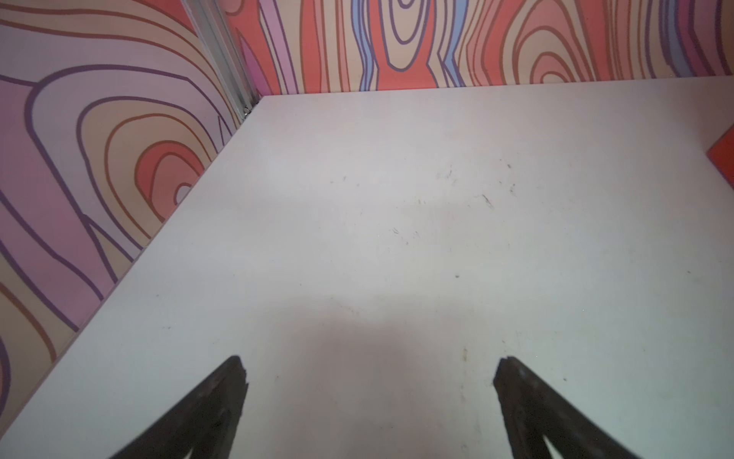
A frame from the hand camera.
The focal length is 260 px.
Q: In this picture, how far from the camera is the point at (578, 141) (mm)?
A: 265 millimetres, roughly.
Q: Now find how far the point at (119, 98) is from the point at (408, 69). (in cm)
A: I get 36.0 centimetres.
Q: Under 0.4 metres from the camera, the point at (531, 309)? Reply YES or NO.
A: YES
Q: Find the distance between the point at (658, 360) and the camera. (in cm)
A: Approximately 14.4 centimetres.
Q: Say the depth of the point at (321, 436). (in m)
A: That's 0.140 metres.
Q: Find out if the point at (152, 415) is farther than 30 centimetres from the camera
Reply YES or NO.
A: NO
